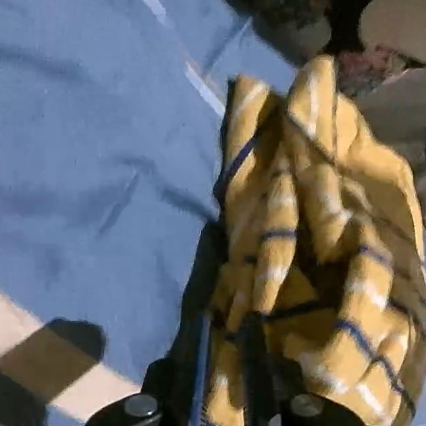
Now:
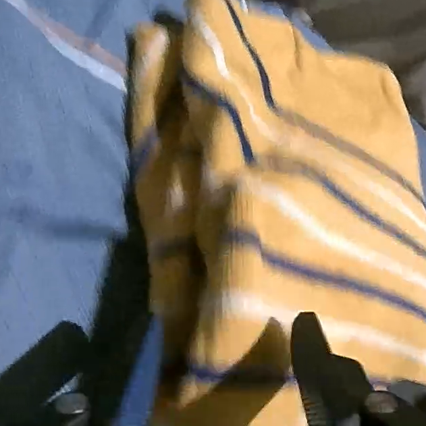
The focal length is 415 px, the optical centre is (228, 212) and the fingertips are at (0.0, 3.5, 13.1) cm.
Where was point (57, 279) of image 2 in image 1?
[162, 226]
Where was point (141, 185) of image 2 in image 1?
[233, 188]
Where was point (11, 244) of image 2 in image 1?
[134, 187]
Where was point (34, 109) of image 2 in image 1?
[165, 100]
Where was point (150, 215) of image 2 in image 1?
[237, 213]
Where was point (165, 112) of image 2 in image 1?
[253, 139]
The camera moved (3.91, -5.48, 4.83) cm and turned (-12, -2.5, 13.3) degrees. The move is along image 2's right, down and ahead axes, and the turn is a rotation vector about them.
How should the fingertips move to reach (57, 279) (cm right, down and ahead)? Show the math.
In image 1: (162, 226)
Lens distortion: large, but it mostly cancels out here
Corrected for the turn = (162, 226) rotated by (12, 2.5, -13.3) degrees = (175, 152)
Parallax in y = 152 − 279 = -127 px
Pixels from centre = 152 − 212 = -60 px
Depth = (focal length × move down − pixels from centre × move ahead) / parallax = (415 × (-5.48) − (-60) × 4.83) / (-127) = (-2274.2 − (-289.8)) / (-127) = -1984.4 / (-127) = 15.6 cm
Right of the camera ≈ -6.9 cm
Down from the camera ≈ 2.7 cm
Offset = (right, down, depth) − fingertips = (-6.9, 2.7, 15.6) − (0.0, 3.5, 13.1) = (-6.9, -0.8, 2.5) cm
Between the fingers? no
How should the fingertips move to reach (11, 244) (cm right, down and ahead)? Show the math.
In image 1: (134, 187)
Lens distortion: too large to triangulate
Depth ≈ 14.2 cm
Right of the camera ≈ -8.2 cm
Down from the camera ≈ 1.2 cm
Offset = (right, down, depth) − fingertips = (-8.2, 1.2, 14.2) − (0.0, 3.5, 13.1) = (-8.2, -2.3, 1.1) cm
Between the fingers? no
